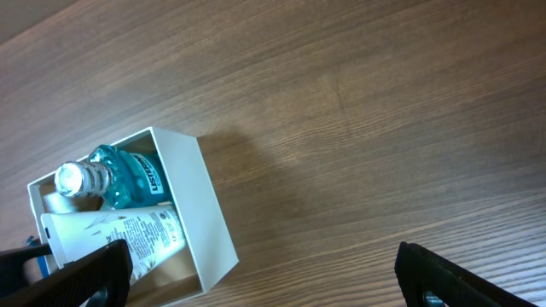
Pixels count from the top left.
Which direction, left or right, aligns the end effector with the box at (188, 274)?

I'm going with left.

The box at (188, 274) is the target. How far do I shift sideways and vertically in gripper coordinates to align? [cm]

You'd move 11.6 centimeters to the left and 24.4 centimeters down.

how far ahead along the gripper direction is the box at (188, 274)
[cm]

20.8 centimeters in the pointing direction.

